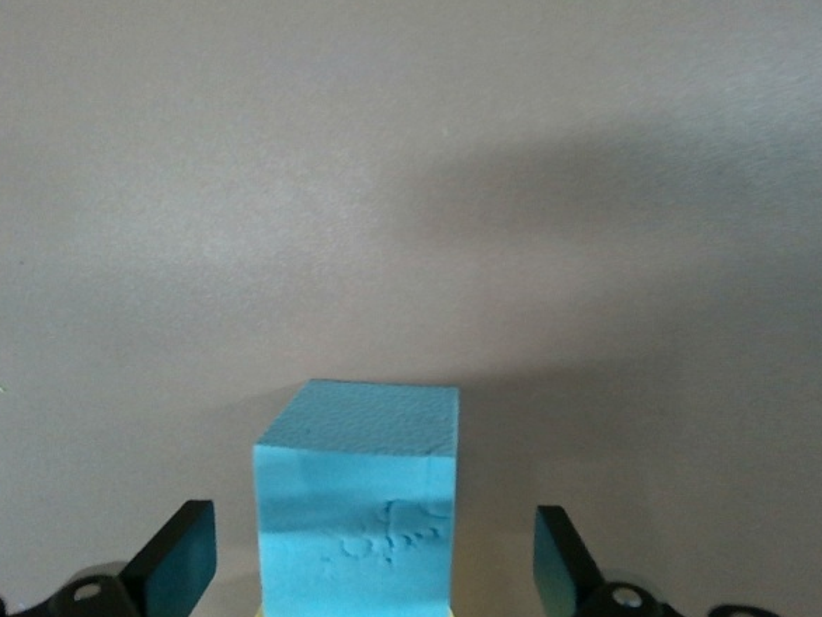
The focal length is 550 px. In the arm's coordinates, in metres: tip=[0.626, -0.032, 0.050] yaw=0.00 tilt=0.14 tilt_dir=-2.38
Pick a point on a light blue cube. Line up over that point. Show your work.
Light blue cube: at (359, 525)
Going straight down, the gripper lands at: (375, 534)
Error right in the image ≈ -0.004 m
Error up in the image ≈ 0.005 m
Image right, in the arm's axes = (cos(yaw), sin(yaw)) = (cos(0.00), sin(0.00)) = (1.000, 0.000)
Image up, in the arm's axes = (-sin(yaw), cos(yaw)) = (0.000, 1.000)
Move = error right · image right + error up · image up = -0.004 · (1.000, 0.000) + 0.005 · (0.000, 1.000) = (-0.004, 0.005) m
Target = tip + move = (0.626, -0.032) + (-0.004, 0.005) = (0.622, -0.027) m
Length of the move = √((-0.004)² + 0.005²) = 0.006 m
Already lined up (within 0.02 m)? 0.006 < 0.02, so yes
